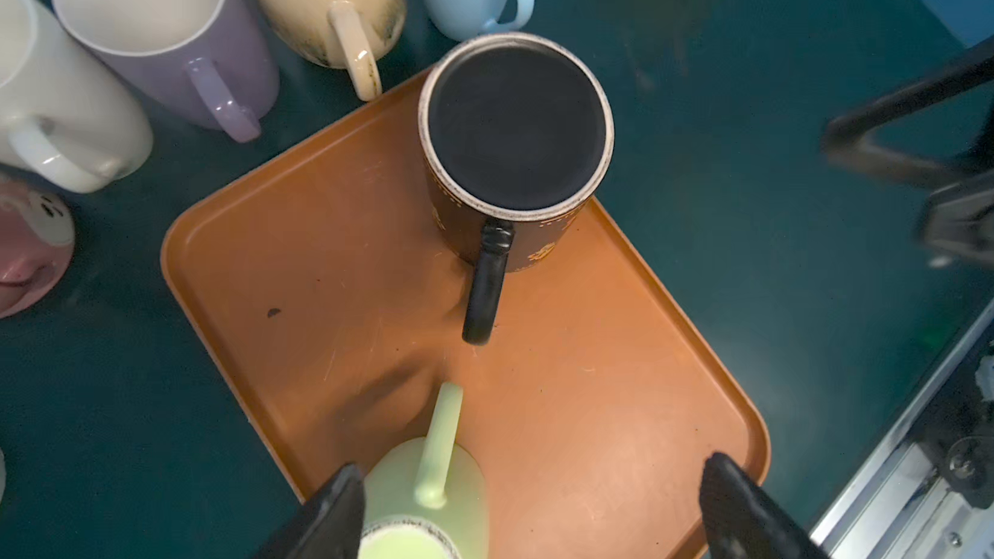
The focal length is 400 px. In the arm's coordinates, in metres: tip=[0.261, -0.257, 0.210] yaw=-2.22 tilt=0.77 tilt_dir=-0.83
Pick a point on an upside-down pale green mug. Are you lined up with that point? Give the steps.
Upside-down pale green mug: at (426, 491)
Where the gripper would land if lowered vertically: (481, 400)
Gap right in the picture ≈ -0.029 m
Gap up in the picture ≈ -0.028 m
Picture right, in the arm's axes = (cos(yaw), sin(yaw)) = (cos(-2.22), sin(-2.22)) = (-0.605, -0.797)
Picture up, in the arm's axes = (-sin(yaw), cos(yaw)) = (0.797, -0.605)
Move = gap right × picture right + gap up × picture up = -0.029 × (-0.605, -0.797) + (-0.028) × (0.797, -0.605) = (-0.005, 0.040) m
Target = tip + move = (0.261, -0.257) + (-0.005, 0.040) = (0.256, -0.217) m
Distance to move = √((-0.005)² + 0.040²) = 0.040 m
Lined up (within 0.02 m)? 0.040 ≥ 0.02, so no
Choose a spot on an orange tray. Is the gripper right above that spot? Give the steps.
Orange tray: at (334, 252)
Where the gripper would land if lowered vertically: (481, 400)
Gap right in the picture ≈ -0.107 m
Gap up in the picture ≈ 0.092 m
Picture right, in the arm's axes = (cos(yaw), sin(yaw)) = (cos(-2.22), sin(-2.22)) = (-0.605, -0.797)
Picture up, in the arm's axes = (-sin(yaw), cos(yaw)) = (0.797, -0.605)
Move = gap right × picture right + gap up × picture up = -0.107 × (-0.605, -0.797) + 0.092 × (0.797, -0.605) = (0.138, 0.030) m
Target = tip + move = (0.261, -0.257) + (0.138, 0.030) = (0.399, -0.227) m
Distance to move = √(0.138² + 0.030²) = 0.141 m
Lined up (within 0.02 m)? 0.141 ≥ 0.02, so no
